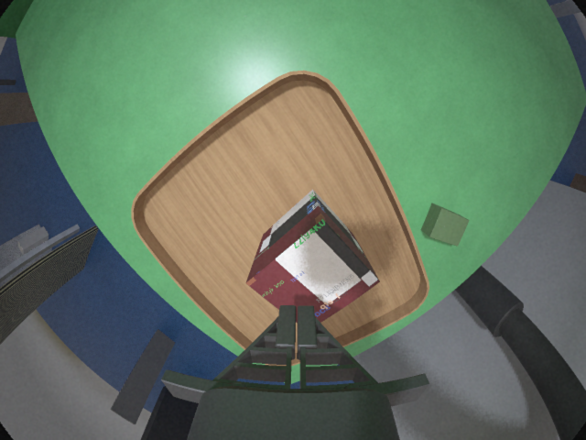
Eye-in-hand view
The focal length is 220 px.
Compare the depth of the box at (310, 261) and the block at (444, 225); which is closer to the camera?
Closer: the box
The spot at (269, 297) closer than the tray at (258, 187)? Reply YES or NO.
YES
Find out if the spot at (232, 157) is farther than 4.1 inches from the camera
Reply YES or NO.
YES
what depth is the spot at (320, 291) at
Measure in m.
About 0.135 metres from the camera.
